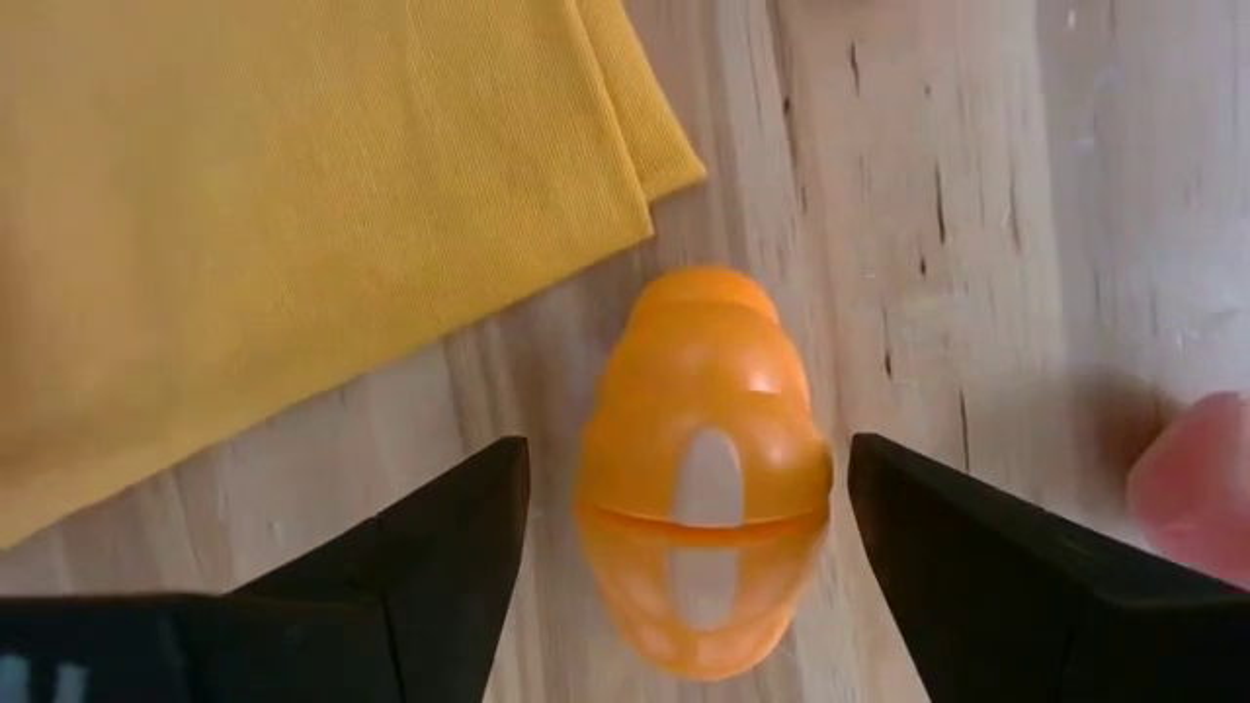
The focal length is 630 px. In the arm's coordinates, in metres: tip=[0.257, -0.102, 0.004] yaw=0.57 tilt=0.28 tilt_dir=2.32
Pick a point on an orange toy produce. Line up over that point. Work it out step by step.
Orange toy produce: pixel (706, 479)
Spot straight below the gripper: (699, 460)
Error right in the image ≈ 0.001 m
Error up in the image ≈ 0.001 m
Image right, in the arm's axes = (cos(yaw), sin(yaw)) = (cos(0.57), sin(0.57)) = (0.842, 0.540)
Image up, in the arm's axes = (-sin(yaw), cos(yaw)) = (-0.540, 0.842)
Move = error right × image right + error up × image up = 0.001 × (0.842, 0.540) + 0.001 × (-0.540, 0.842) = (0.000, 0.001) m
Goal = tip + move = (0.257, -0.102) + (0.000, 0.001) = (0.257, -0.101) m
Length of the move = √(0.000² + 0.001²) = 0.001 m
Lined up before the move (within 0.02 m)? 0.001 < 0.02, so yes
